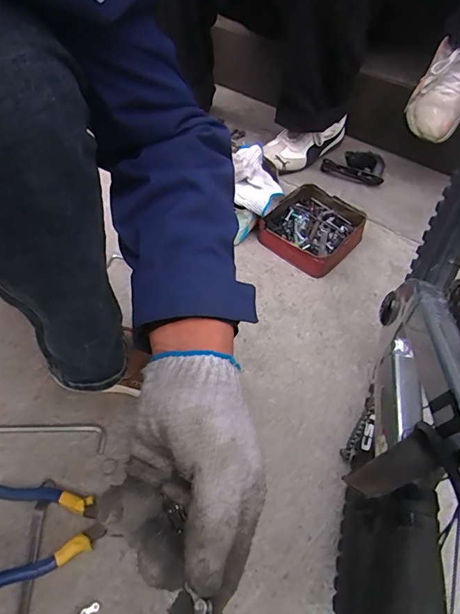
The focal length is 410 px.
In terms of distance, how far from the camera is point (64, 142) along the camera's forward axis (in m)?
0.249

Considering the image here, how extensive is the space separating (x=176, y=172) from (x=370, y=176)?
0.680 metres

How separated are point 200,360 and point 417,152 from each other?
2.854 feet

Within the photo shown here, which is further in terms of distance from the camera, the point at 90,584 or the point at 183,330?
the point at 90,584

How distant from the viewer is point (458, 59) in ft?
2.310

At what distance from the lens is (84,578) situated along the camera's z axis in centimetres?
47.9

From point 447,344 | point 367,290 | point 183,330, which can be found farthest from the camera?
point 367,290

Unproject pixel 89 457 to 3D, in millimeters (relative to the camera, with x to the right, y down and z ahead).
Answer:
(-189, 203, 561)

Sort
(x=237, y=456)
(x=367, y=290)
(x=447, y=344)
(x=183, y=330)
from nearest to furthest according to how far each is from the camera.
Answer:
(x=447, y=344) < (x=237, y=456) < (x=183, y=330) < (x=367, y=290)

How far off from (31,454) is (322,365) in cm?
43.3

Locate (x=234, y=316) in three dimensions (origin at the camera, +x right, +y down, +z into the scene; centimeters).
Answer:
(0.3, 0.6, 29.0)

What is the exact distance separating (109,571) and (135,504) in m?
0.343

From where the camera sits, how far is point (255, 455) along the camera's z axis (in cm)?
25.2

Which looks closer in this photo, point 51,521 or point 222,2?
point 51,521

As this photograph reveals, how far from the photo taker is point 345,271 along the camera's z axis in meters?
0.744

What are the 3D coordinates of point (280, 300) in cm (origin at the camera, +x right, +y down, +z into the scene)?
(8.8, -1.2, 71.5)

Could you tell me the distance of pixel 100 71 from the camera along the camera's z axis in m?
0.255

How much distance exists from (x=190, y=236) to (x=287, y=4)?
28.24 inches

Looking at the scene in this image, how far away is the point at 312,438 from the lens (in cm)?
57.3

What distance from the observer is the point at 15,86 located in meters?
0.212

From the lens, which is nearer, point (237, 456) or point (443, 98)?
point (237, 456)

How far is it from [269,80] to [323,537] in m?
0.990

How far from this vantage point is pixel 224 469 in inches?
9.05
